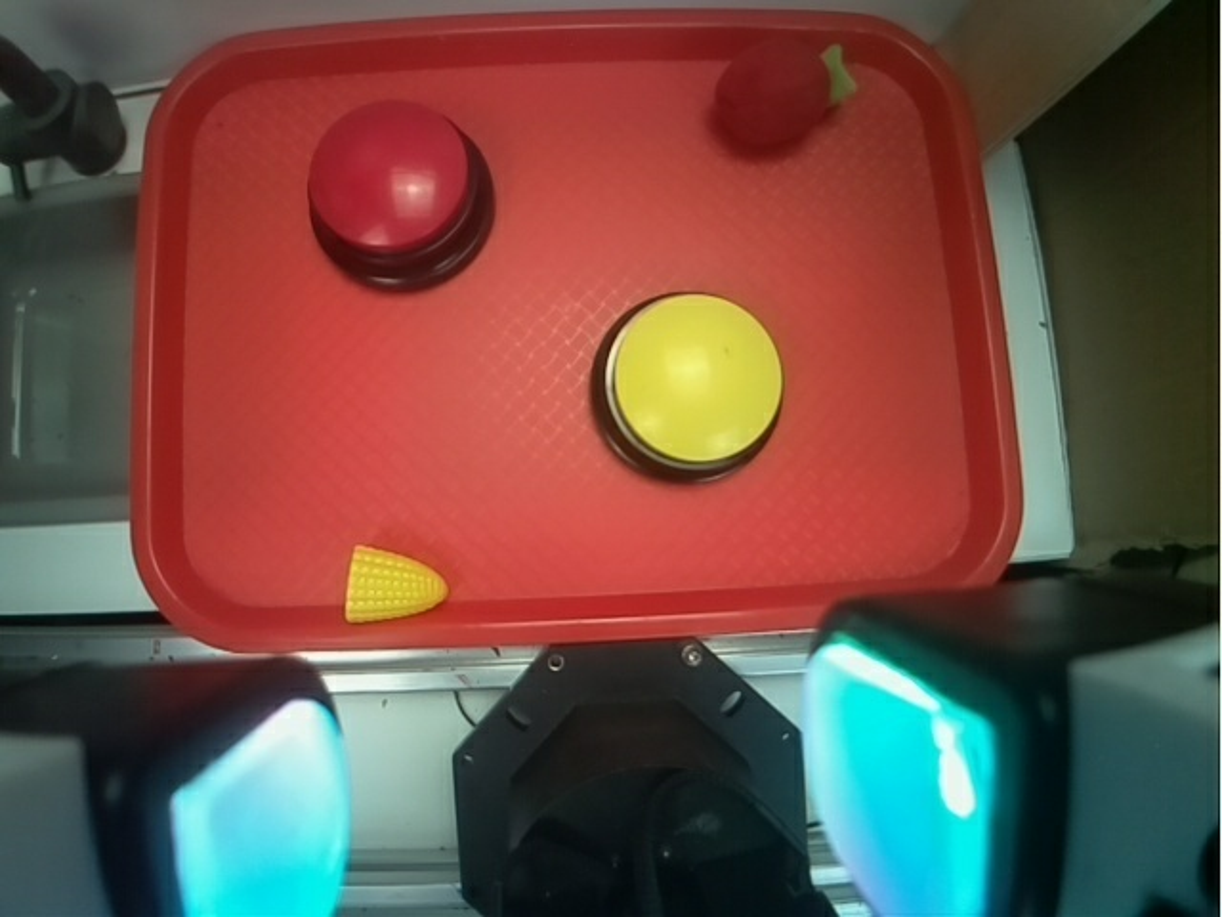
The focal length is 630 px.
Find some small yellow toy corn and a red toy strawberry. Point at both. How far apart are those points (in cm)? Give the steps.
Small yellow toy corn: pixel (392, 585), depth ≈ 27.3 cm
Red toy strawberry: pixel (774, 94), depth ≈ 28.8 cm
Difference across the image ≈ 28.6 cm
Depth difference = 28.8 − 27.3 = 1.5 cm
Straight-line distance = √(difference across the image² + depth difference²) = √(28.6² + 1.5²) = 28.6 cm
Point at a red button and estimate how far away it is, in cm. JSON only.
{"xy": [394, 176], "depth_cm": 27.1}
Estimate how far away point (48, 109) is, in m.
0.272
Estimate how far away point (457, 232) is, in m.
0.283
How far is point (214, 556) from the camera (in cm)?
29.0
